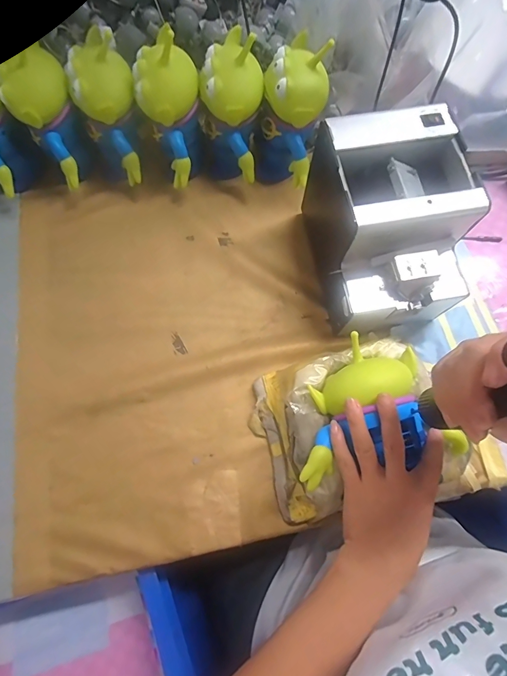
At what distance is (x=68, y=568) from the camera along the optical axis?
35.3 cm

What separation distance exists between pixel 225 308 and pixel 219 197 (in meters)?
0.17

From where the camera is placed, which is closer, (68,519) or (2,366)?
(68,519)

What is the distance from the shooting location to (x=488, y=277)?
0.45 metres

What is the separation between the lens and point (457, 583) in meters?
0.26

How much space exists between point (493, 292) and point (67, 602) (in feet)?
2.11

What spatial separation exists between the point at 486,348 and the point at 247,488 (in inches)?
10.78

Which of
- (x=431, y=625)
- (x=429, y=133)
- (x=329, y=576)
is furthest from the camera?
(x=429, y=133)

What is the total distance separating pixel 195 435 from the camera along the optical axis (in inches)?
15.32

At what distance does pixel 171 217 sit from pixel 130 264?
8.6 centimetres

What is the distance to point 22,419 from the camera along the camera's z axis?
0.39 meters

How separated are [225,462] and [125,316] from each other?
0.21m

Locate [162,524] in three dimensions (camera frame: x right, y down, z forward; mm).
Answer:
(-93, 190, 362)

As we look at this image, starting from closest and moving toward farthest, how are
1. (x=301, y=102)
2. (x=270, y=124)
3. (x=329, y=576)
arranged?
(x=329, y=576), (x=301, y=102), (x=270, y=124)

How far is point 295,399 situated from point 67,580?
0.29m

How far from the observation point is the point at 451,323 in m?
0.43

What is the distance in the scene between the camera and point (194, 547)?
1.171ft

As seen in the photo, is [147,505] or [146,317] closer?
[147,505]

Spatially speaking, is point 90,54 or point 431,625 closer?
point 431,625

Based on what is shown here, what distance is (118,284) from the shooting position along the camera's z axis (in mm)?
440

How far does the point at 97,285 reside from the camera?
0.44 metres

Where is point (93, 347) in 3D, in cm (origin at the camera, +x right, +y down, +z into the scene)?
(-18.7, 1.1, 41.5)

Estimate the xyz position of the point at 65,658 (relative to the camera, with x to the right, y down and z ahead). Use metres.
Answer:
(-0.218, 0.371, 0.412)
